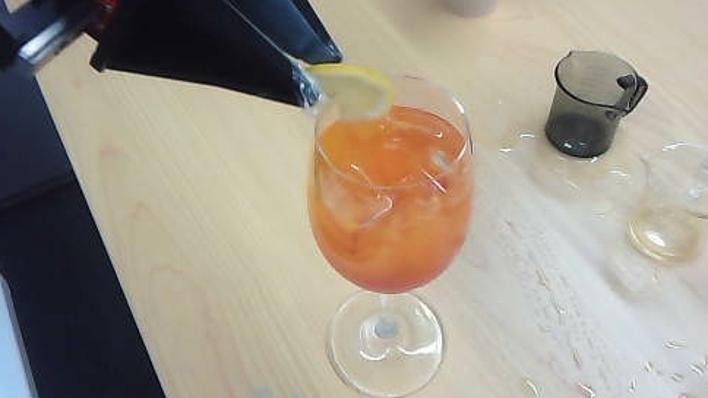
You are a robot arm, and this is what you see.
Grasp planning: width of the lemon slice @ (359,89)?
The lemon slice @ (359,89): about 3.0 cm.

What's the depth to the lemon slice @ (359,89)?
Roughly 27.4 cm from the viewpoint.

